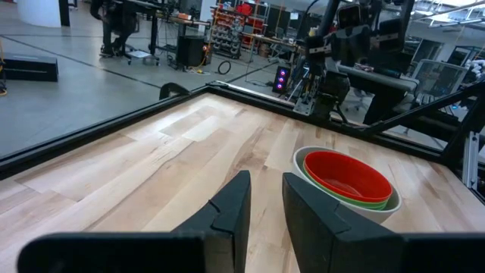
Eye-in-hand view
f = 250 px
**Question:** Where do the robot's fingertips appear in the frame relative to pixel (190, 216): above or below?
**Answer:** above

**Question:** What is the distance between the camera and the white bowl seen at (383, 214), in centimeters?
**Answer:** 27.2 cm

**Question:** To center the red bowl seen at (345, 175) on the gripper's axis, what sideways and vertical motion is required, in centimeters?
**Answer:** 14.5 cm to the right / 12.5 cm down

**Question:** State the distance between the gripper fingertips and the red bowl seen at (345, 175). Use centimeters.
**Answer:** 30.6 cm

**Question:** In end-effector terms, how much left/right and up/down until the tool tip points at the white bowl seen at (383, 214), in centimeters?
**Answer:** 14.4 cm to the right / 11.6 cm down

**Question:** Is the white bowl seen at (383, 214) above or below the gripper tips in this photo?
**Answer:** below

